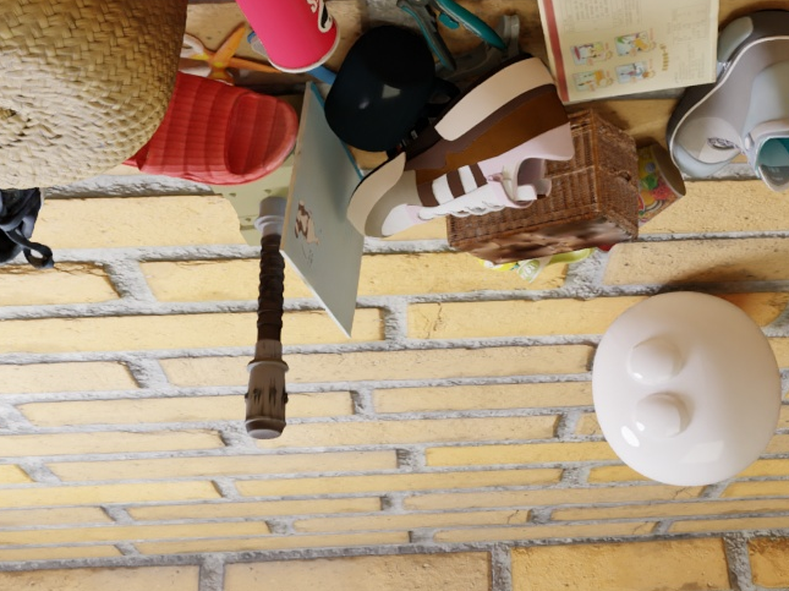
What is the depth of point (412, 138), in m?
1.168
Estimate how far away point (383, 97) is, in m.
1.018
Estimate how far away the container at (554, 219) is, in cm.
118.8
